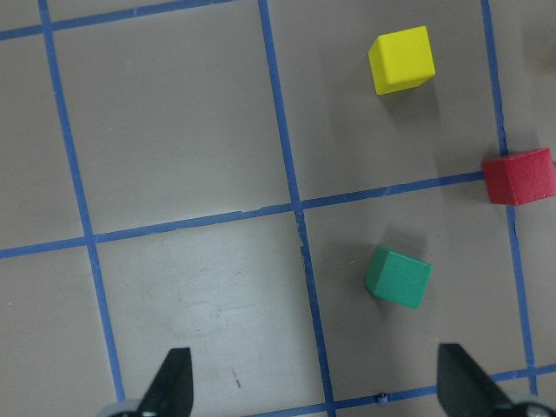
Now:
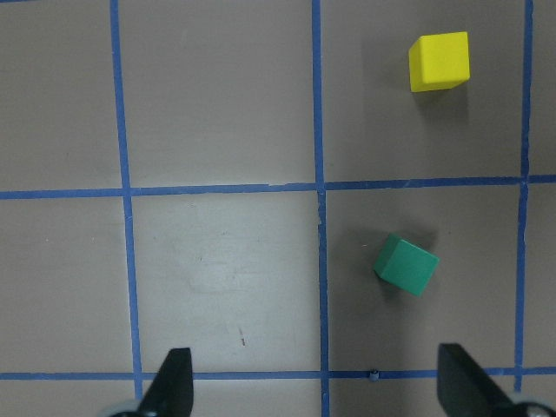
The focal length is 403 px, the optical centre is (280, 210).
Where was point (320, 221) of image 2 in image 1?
[302, 243]
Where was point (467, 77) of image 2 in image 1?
[433, 73]
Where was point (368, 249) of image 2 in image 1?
[357, 265]
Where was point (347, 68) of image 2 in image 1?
[308, 79]
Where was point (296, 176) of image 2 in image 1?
[270, 199]
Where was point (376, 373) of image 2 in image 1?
[384, 397]
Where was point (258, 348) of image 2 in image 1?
[255, 388]
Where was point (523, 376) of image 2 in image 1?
[537, 376]
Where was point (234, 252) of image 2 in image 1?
[214, 288]
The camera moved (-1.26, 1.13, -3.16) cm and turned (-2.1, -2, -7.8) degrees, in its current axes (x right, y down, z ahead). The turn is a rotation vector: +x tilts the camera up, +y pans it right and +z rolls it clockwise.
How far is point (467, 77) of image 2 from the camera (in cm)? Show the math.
Match in image 1: (433, 73)
Lens distortion: small
Without the rotation = (433, 73) rotated by (2.1, 2, 7.8) degrees = (470, 78)
Parallax in x = 470 - 467 = 3 px, too small to triangulate
Estimated depth ≈ 42.3 cm
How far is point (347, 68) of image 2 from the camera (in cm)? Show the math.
Match in image 1: (308, 79)
Lens distortion: small
Without the rotation = (308, 79) rotated by (2.1, 2, 7.8) degrees = (341, 68)
Parallax in x = 341 - 347 = -6 px, too small to triangulate
Estimated depth ≈ 47.5 cm
